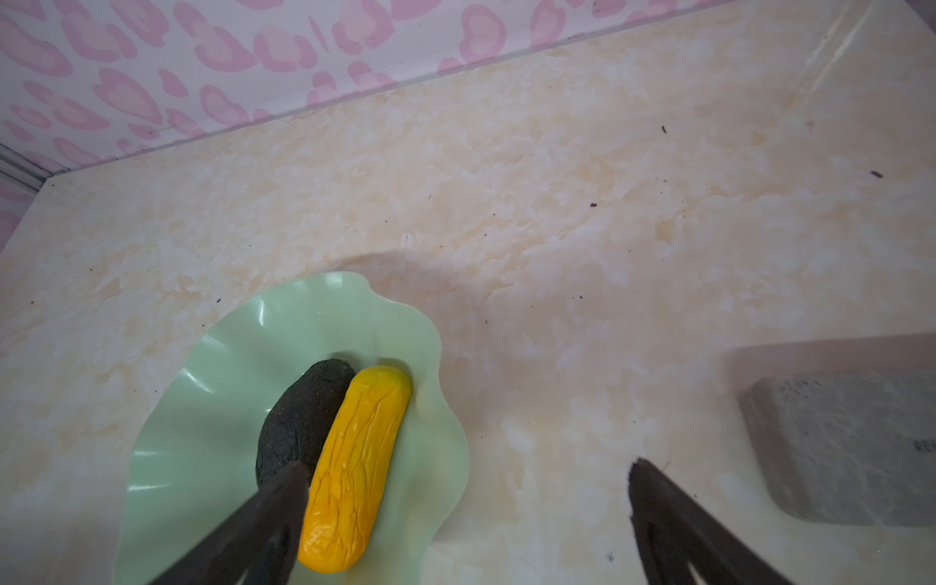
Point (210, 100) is 2.3 cm above the table.
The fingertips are 14.5 cm off the table.
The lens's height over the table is 24.8 cm.
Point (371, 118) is 0.0 cm above the table.
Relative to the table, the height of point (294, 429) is 4.7 cm.
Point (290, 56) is 4.4 cm above the table.
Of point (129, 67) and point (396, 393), point (396, 393) is lower.
